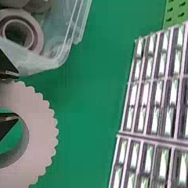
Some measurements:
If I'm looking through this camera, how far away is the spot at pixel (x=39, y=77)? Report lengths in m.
0.381 metres.
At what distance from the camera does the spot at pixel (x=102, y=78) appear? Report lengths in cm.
50.1 centimetres.
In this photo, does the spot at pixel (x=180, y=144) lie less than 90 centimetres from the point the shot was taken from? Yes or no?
Yes.
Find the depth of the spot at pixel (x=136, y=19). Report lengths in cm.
61.9 centimetres.
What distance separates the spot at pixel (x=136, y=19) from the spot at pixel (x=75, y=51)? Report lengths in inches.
12.1 inches.
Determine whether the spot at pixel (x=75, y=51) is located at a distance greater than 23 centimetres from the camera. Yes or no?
Yes.
